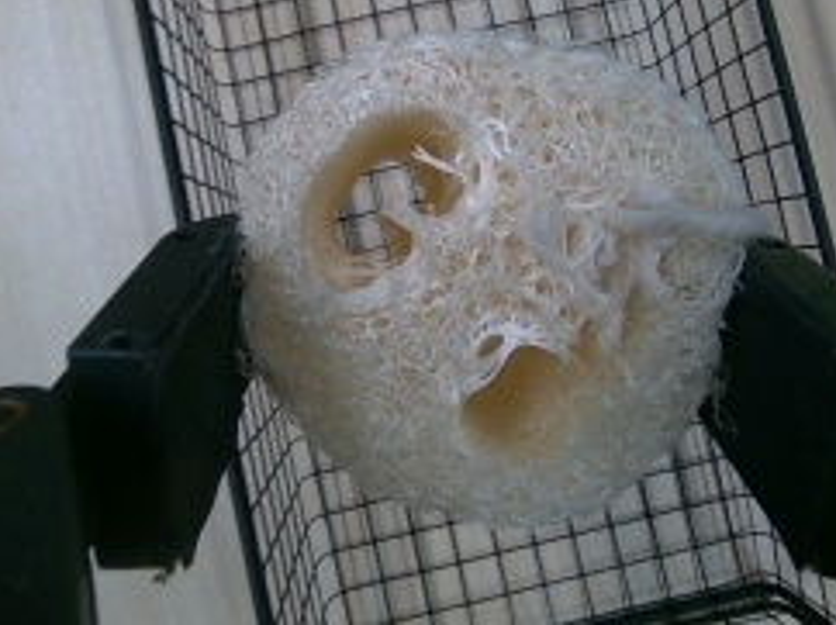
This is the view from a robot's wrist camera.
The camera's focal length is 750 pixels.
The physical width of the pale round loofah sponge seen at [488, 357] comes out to 5.6 centimetres.
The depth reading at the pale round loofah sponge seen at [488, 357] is 7.7 centimetres.
